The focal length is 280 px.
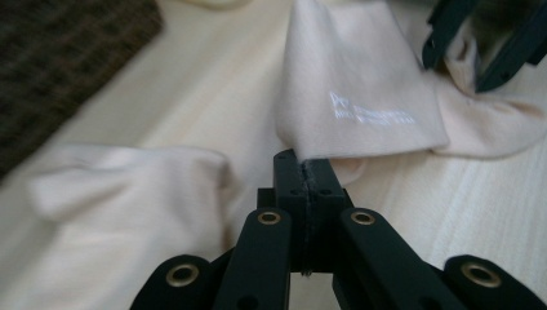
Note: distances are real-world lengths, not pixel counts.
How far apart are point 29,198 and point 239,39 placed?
0.15 metres

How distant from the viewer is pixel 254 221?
6.9 cm

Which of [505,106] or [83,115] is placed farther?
[83,115]

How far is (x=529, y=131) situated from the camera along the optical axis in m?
0.14

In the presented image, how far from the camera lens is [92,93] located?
6.50 inches

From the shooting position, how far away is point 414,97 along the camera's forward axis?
0.384 ft

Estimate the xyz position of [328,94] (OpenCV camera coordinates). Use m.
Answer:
(0.019, -0.020, 0.095)

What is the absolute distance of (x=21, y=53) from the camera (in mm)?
131

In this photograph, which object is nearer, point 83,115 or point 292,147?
point 292,147

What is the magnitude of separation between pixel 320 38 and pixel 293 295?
0.322ft

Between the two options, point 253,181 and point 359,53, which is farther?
point 253,181

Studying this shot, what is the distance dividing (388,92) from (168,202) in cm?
11.1

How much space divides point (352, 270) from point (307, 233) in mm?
17

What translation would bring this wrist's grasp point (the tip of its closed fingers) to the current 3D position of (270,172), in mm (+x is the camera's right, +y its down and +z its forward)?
(-11, 1, 25)

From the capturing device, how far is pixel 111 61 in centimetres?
16.6

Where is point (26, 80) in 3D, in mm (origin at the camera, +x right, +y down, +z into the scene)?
(-121, -37, 136)

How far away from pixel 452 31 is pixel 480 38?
49 millimetres

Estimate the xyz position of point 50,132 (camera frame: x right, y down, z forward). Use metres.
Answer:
(-0.124, -0.013, 0.154)

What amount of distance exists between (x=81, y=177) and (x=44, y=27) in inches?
2.92

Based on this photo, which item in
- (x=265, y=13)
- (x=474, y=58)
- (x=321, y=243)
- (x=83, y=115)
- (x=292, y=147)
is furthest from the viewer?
(x=265, y=13)

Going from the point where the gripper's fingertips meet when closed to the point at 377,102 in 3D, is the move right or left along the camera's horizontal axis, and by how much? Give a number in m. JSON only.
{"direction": "right", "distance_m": 0.028}

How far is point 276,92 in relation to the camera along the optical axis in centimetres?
16.0

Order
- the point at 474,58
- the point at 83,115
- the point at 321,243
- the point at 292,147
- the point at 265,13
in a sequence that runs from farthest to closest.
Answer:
the point at 265,13, the point at 83,115, the point at 474,58, the point at 292,147, the point at 321,243

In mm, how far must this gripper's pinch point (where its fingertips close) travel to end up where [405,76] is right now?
63

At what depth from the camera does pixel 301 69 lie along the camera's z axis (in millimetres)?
96

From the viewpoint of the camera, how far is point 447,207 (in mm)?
123

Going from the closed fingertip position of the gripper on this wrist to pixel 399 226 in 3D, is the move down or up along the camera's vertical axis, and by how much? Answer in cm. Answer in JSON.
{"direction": "down", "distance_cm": 2.4}
